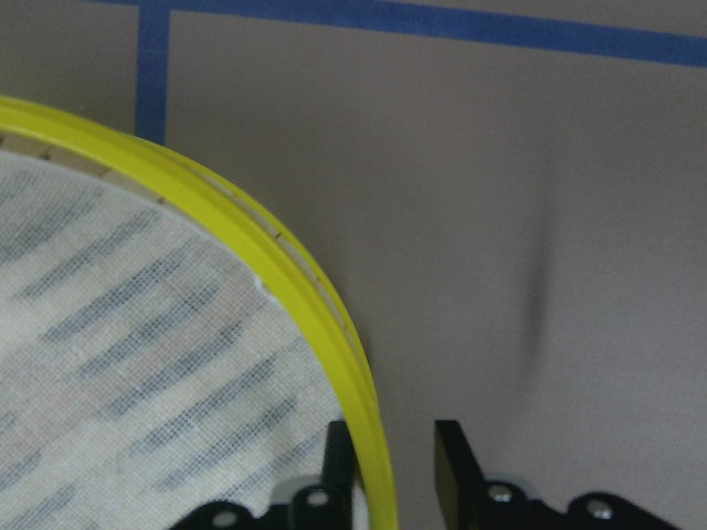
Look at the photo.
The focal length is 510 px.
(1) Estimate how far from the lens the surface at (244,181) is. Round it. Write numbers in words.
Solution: seventeen centimetres
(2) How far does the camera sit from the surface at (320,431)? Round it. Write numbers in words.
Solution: fifteen centimetres
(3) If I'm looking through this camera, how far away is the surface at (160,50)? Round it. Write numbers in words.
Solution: sixteen centimetres
